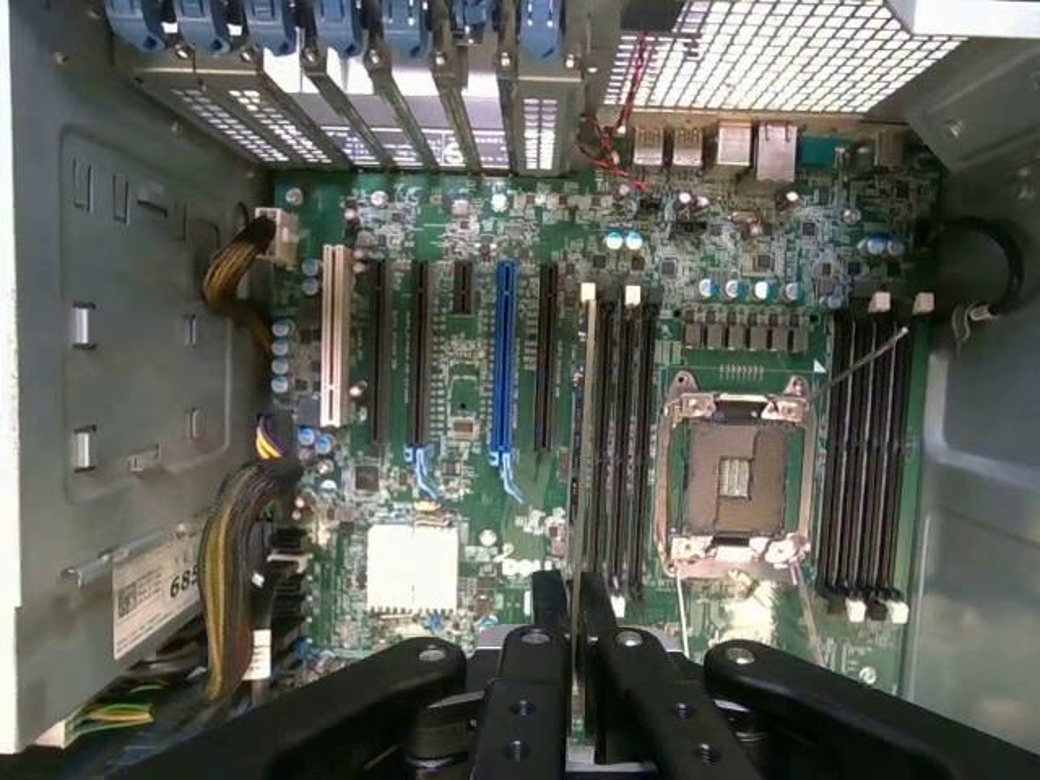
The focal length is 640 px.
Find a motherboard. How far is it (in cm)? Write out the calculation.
Location: (532, 423)
Edges: (272, 396), (920, 416)
Size in the image = sqrt((920 - 272)^2 + (416 - 396)^2) = 648 px
Real size: about 31.9 cm
Depth = focal length * real size / size in the image = 640 * 31.9 / 648 = 31.5 cm
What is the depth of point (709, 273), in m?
0.307
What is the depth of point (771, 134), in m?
0.274
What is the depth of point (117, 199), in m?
0.207
